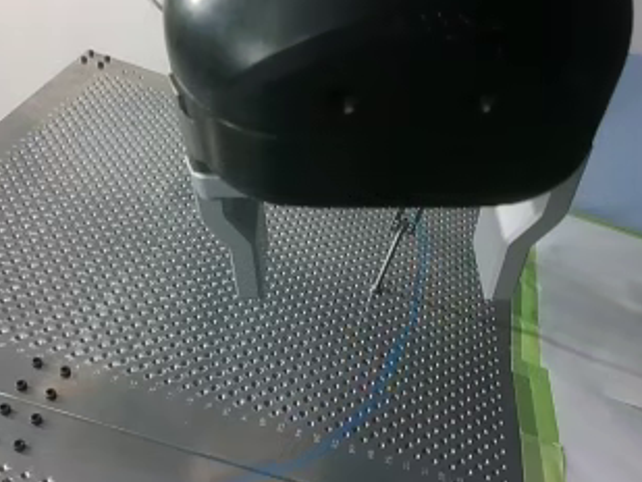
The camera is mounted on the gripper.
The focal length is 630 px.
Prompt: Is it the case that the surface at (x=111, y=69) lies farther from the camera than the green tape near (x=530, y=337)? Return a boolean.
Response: True

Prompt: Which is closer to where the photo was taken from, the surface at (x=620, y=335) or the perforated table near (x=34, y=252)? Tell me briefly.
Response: The perforated table near (x=34, y=252) is closer.

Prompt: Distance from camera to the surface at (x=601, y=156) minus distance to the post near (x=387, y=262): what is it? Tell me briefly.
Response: That's about 51.1cm.

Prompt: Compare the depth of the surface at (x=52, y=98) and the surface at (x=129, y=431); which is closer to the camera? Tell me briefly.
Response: Pretty sure it's the surface at (x=129, y=431).

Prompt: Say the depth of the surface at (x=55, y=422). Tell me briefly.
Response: Somewhere near 60.3cm.

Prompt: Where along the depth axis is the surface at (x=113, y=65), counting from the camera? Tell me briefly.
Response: Maybe 116.0cm.

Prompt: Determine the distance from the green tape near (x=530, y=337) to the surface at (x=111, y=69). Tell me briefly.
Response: Roughly 84.4cm.

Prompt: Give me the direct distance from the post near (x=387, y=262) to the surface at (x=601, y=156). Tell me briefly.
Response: Somewhere around 75.0cm.

